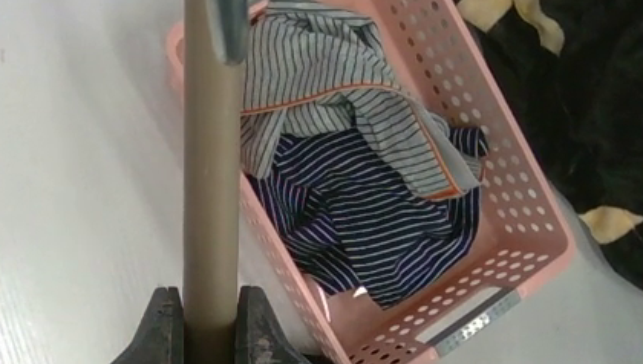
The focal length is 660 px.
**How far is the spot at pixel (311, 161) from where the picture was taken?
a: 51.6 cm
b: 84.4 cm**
a: 51.6 cm

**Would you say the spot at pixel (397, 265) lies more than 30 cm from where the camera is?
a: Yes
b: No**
a: Yes

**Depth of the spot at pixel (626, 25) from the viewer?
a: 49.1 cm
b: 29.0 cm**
a: 49.1 cm

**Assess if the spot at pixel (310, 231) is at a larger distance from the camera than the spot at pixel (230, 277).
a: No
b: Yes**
b: Yes

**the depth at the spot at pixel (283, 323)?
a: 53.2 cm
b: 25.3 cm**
a: 53.2 cm

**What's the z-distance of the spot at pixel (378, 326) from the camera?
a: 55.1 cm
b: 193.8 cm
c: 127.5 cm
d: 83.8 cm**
a: 55.1 cm

